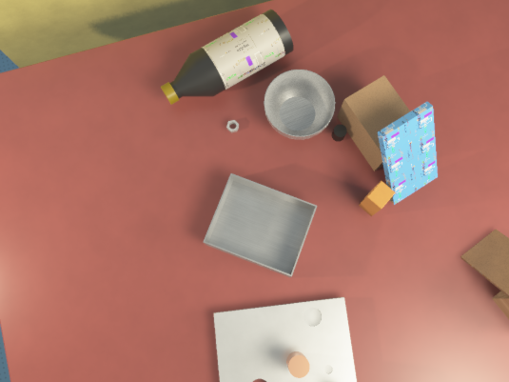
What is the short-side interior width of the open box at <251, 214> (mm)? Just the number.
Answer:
96
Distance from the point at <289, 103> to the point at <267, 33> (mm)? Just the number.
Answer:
109
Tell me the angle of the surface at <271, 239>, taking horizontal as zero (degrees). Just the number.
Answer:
0
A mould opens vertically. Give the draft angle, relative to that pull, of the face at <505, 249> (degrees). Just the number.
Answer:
49
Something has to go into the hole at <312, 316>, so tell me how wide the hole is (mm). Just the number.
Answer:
24
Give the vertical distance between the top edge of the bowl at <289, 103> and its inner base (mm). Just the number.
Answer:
50
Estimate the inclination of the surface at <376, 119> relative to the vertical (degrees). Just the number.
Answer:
90
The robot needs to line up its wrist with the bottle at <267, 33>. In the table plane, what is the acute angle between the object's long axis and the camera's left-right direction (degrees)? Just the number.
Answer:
31
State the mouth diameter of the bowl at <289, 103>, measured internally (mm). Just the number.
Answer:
97
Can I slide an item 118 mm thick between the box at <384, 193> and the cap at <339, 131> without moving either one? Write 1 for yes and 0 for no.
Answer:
0
